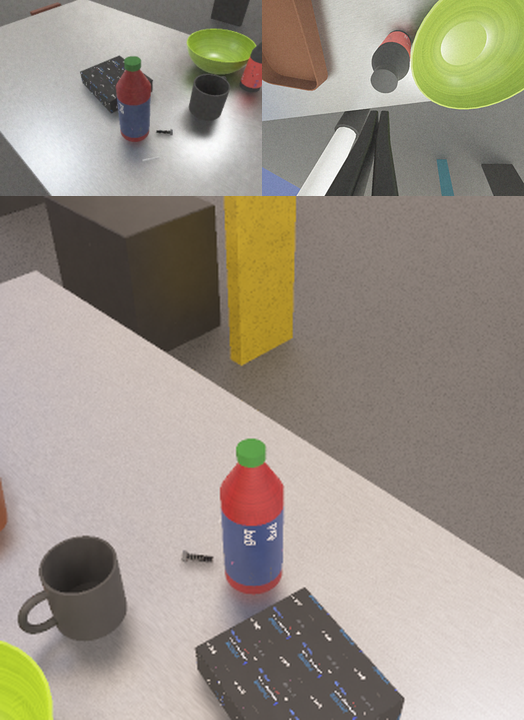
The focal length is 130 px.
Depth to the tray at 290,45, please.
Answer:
28.7 centimetres.
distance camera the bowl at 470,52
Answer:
24.6 centimetres.
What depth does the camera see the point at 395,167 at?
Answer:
233.6 centimetres.
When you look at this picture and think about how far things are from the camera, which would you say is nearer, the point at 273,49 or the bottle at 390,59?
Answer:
The bottle at 390,59.
